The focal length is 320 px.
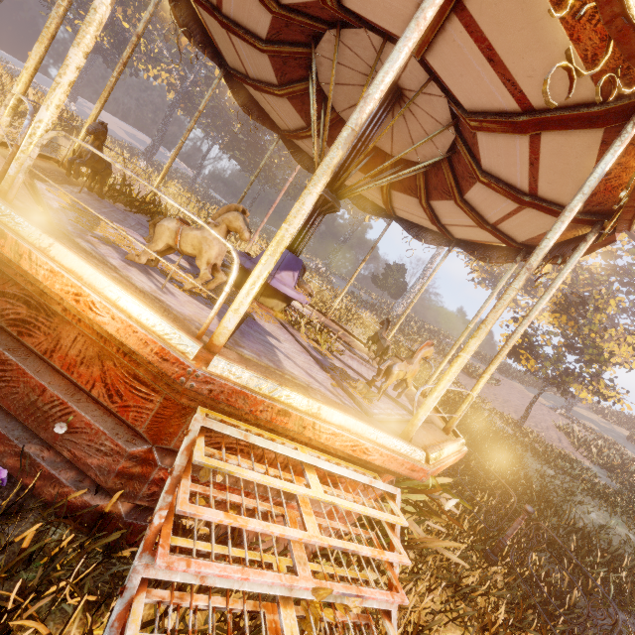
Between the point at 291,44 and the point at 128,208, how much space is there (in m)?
4.00

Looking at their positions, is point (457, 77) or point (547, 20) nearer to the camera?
point (547, 20)

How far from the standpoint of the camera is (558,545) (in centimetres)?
657

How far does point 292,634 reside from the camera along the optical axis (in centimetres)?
169

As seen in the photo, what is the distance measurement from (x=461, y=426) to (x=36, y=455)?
36.2ft

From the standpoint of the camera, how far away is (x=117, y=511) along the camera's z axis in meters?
2.45

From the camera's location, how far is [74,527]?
2307mm

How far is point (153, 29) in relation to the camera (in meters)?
40.7

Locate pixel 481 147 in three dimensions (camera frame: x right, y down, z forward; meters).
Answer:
(2.16, -2.24, 4.17)

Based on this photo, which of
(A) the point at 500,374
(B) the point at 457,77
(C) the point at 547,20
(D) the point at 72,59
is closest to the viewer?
(D) the point at 72,59

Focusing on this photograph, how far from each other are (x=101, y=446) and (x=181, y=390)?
1.00 m

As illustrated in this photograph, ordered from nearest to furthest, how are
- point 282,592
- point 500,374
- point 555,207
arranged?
point 282,592, point 555,207, point 500,374

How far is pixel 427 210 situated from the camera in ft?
22.6

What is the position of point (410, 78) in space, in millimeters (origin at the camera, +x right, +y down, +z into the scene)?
(1356, -3488, 4641)

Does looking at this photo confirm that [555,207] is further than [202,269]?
Yes

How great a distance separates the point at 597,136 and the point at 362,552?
414 cm

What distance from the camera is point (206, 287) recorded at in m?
2.84

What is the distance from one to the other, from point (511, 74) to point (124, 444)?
181 inches

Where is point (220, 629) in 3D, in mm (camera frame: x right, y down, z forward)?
(-688, 2219, 2258)

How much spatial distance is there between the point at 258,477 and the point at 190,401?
695 millimetres

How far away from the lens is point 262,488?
2770 millimetres

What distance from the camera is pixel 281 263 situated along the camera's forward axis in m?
5.33

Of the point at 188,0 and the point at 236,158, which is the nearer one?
the point at 188,0
